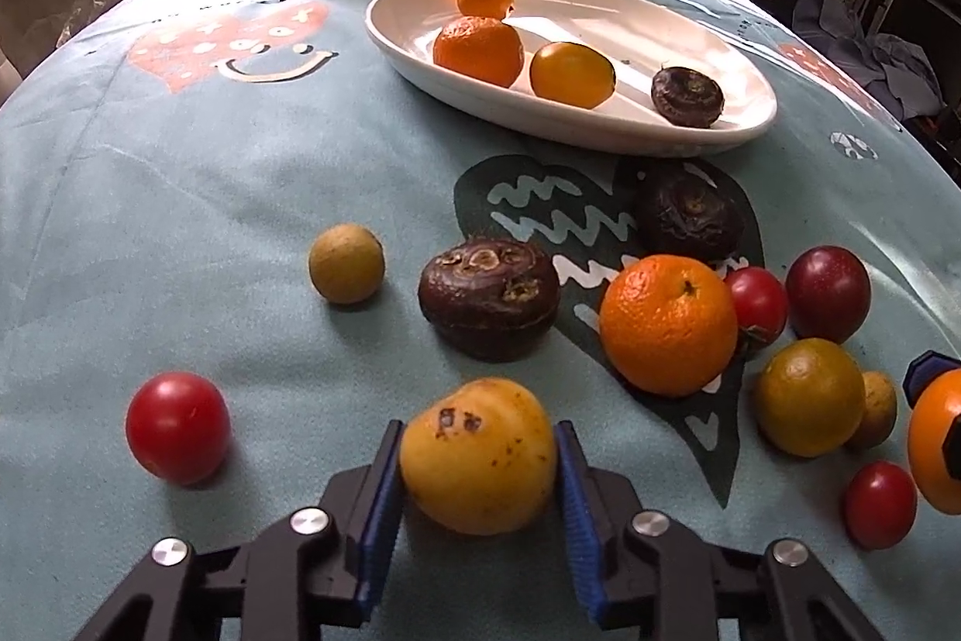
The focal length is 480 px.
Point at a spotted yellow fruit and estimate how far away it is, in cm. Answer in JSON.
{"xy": [476, 456], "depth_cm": 9.5}
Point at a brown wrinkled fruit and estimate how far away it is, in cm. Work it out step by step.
Pixel: (490, 297)
Endpoints: (418, 299), (558, 299)
Size in the image = 558 − 418 = 140 px
Physical size ≈ 4.1 cm
Depth = focal length × physical size / size in the image = 480 × 4.1 / 140 = 14.1 cm
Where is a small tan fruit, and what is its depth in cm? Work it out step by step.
Pixel: (346, 263)
Endpoints: (339, 224), (353, 305)
Size in the image = √((353 − 339)² + (305 − 224)²) = 82 px
Physical size ≈ 2.6 cm
Depth = focal length × physical size / size in the image = 480 × 2.6 / 82 = 15.2 cm
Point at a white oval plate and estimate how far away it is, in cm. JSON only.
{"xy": [721, 51], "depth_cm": 28.1}
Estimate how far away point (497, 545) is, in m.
0.113
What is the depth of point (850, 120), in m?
0.299
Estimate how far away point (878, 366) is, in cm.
16.0
